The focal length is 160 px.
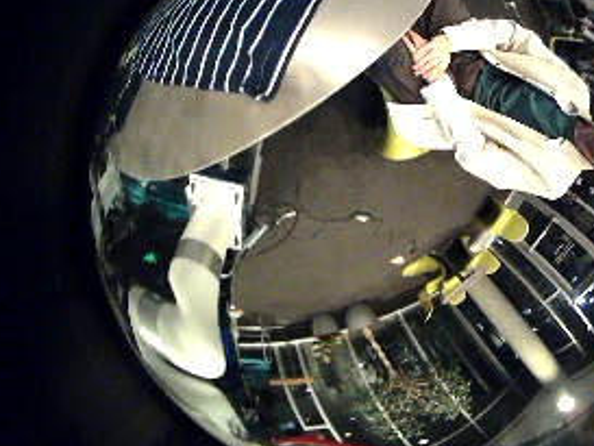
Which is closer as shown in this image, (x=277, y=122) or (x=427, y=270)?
(x=277, y=122)

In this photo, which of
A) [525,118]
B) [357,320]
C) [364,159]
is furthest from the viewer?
[357,320]

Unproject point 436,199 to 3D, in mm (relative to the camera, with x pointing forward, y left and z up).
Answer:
(1216, -1359, 201)

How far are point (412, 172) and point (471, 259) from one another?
2.208 m

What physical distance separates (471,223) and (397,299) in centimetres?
220.2

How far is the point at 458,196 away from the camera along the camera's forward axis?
1.195 meters

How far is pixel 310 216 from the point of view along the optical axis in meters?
1.326

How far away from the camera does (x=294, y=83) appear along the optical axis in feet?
0.619

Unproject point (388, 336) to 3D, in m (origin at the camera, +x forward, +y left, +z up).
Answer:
(3.256, -1.811, -2.903)

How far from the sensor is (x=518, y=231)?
2.758 feet

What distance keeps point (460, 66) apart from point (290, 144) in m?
0.933

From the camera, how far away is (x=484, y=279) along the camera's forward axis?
1.696 meters

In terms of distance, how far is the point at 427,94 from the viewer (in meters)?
0.243

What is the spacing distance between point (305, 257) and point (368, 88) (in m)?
1.511

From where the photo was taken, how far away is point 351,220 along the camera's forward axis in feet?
4.482

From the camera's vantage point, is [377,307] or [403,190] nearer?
[403,190]

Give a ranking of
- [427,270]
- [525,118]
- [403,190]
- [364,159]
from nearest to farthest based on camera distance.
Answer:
[525,118], [364,159], [403,190], [427,270]

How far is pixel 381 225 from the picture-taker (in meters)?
1.415

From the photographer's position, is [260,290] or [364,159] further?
[260,290]

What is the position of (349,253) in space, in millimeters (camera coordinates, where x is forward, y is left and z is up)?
(1669, -513, -327)

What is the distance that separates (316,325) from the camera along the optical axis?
8.125 feet

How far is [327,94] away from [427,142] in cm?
48.4

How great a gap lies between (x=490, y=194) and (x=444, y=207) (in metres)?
1.072
